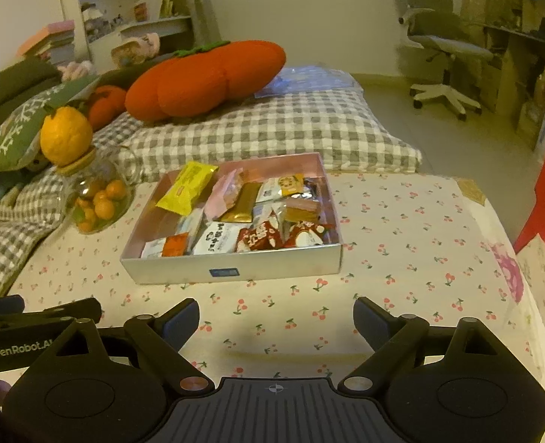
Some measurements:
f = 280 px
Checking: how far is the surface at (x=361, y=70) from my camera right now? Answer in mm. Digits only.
1948

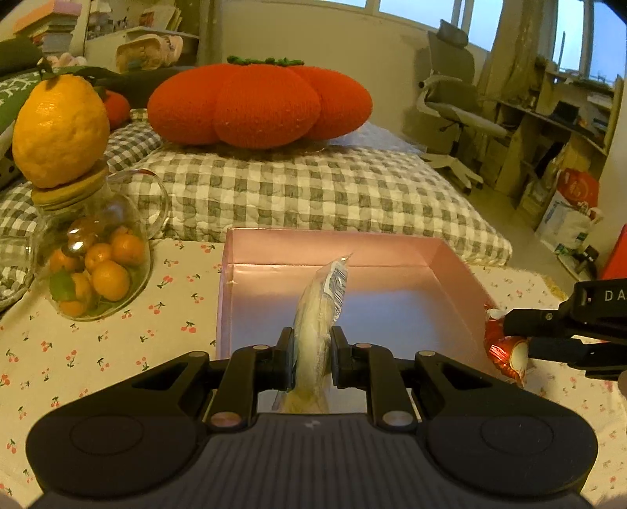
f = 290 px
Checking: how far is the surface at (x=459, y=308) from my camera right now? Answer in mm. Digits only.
295

